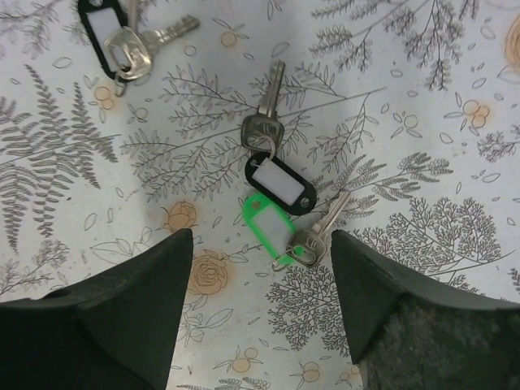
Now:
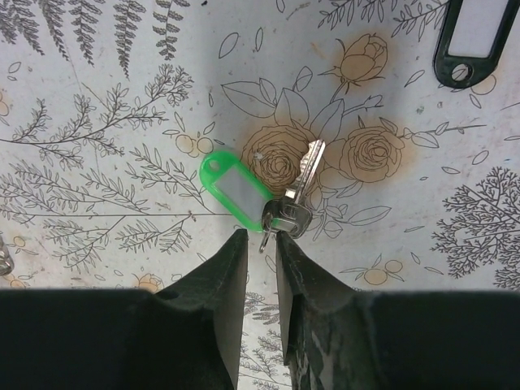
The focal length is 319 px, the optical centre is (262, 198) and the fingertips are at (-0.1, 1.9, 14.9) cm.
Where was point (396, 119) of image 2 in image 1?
[214, 248]
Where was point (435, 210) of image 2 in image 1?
[263, 303]
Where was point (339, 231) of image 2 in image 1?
[202, 335]
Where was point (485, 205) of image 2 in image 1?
[293, 292]
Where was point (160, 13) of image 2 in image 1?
[38, 208]
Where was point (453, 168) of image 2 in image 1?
[263, 272]
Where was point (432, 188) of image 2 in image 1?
[254, 288]
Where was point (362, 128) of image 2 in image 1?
[195, 258]
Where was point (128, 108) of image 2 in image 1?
[20, 275]
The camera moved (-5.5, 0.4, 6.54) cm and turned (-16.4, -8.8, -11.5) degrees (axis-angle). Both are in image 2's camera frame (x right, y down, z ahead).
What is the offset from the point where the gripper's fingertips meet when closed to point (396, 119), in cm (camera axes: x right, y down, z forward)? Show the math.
Same point in image 1: (214, 248)
Lens distortion: small
Without the rotation = (214, 248) rotated by (16.4, 8.8, 11.5) degrees = (264, 151)
Parallax in x = 264 - 396 = -132 px
Pixels from centre = 264 - 262 = 2 px
Depth = (focal length · move right - pixels from centre · move ahead) / parallax = (319 · (-5.5) - 2 · 6.54) / (-132) = (-1754.5 - 13.08) / (-132) = -1767.58 / (-132) = 13.4 cm
Right of the camera = (x - centre x) · depth / focal length = (396 - 262) · 13.4 / 319 = 5.6 cm
Down from the camera = (y - centre y) · depth / focal length = (119 - 198) · 13.4 / 319 = -3.3 cm
Offset = (right, down, depth) - fingertips = (5.6, -3.3, 13.4) - (-0.1, 1.9, 14.9) = (5.7, -5.2, -1.5) cm
Would the fingertips close on that exact spot? no
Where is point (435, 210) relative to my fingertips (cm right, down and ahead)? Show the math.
Same point in image 1: (263, 303)
Lens distortion: small
Without the rotation = (263, 303) rotated by (16.4, 8.8, 11.5) degrees = (300, 212)
Parallax in x = 300 - 435 = -135 px
Pixels from centre = 300 - 262 = 38 px
Depth = (focal length · move right - pixels from centre · move ahead) / parallax = (319 · (-5.5) - 38 · 6.54) / (-135) = (-1754.5 - 248.52) / (-135) = -2003.02 / (-135) = 14.8 cm
Right of the camera = (x - centre x) · depth / focal length = (435 - 262) · 14.8 / 319 = 8.0 cm
Down from the camera = (y - centre y) · depth / focal length = (210 - 198) · 14.8 / 319 = 0.6 cm
Offset = (right, down, depth) - fingertips = (8.0, 0.6, 14.8) - (-0.1, 1.9, 14.9) = (8.1, -1.3, -0.1) cm
Would the fingertips close on that exact spot? no
